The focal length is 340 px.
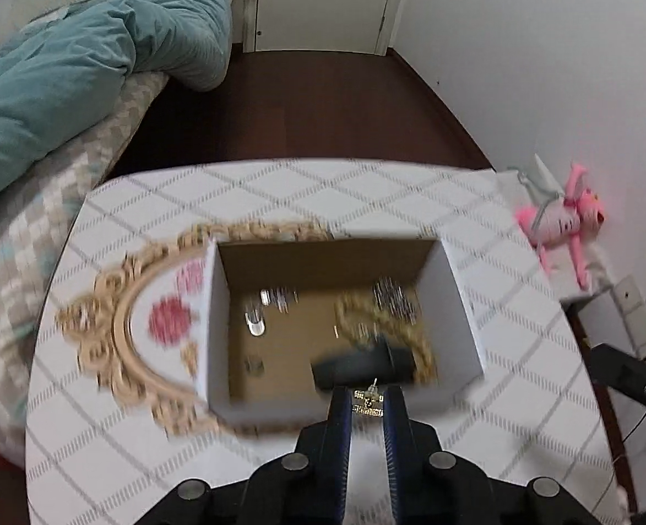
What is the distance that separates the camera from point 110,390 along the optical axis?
0.23 metres

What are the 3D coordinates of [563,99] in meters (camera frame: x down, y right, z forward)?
(-0.494, 0.648, 0.699)

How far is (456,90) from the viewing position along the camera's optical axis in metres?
1.27

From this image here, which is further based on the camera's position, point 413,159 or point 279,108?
point 279,108

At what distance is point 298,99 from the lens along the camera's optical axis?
4.630 feet

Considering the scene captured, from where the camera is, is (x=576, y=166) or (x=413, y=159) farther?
(x=413, y=159)

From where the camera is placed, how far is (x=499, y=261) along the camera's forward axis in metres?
0.34

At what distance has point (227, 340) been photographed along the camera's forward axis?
257 millimetres

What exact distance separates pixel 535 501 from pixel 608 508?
0.31 metres

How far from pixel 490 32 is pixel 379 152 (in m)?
0.67

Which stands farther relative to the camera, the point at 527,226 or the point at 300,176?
the point at 527,226

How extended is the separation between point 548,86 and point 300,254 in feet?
3.23

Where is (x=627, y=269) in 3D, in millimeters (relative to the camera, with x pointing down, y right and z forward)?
(-14, 713, 563)

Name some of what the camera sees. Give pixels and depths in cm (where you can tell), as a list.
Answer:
- pink plush toy (565,219): 66.3 cm
- box (452,292): 23.3 cm
- ornate gold-framed tray (124,319): 26.5 cm
- gold chain (400,329)
- table (472,242): 35.4 cm
- teal duvet (59,76)

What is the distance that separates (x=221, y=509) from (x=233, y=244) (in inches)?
7.62

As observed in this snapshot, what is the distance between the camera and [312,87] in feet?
4.93

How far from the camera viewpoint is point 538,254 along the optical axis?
71.1 cm

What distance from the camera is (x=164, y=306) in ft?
0.90
